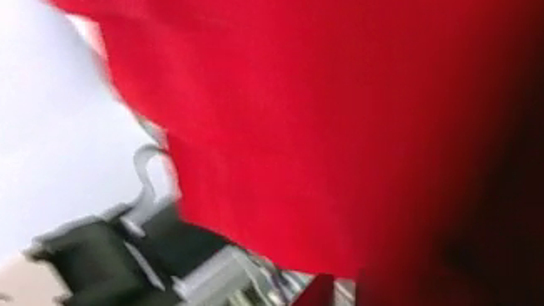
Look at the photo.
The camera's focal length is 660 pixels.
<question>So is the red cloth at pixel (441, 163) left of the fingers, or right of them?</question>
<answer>Right.</answer>
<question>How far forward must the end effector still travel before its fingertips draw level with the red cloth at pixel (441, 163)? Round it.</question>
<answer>1 cm.</answer>
